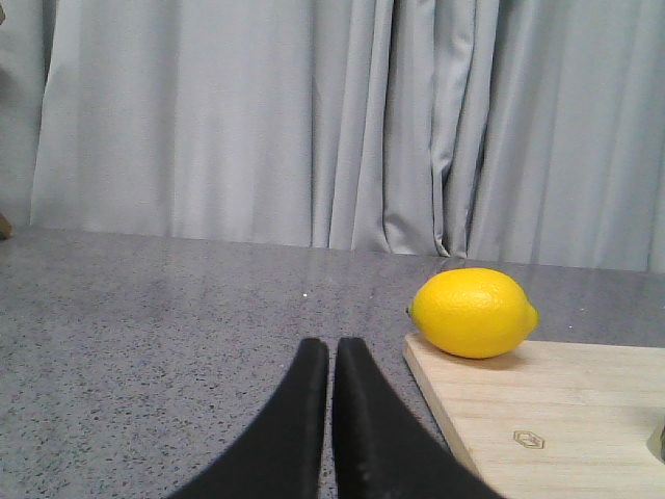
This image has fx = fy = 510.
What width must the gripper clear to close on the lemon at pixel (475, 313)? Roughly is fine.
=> 8 cm, roughly.
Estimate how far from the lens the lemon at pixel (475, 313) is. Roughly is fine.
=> It's about 36 cm away.
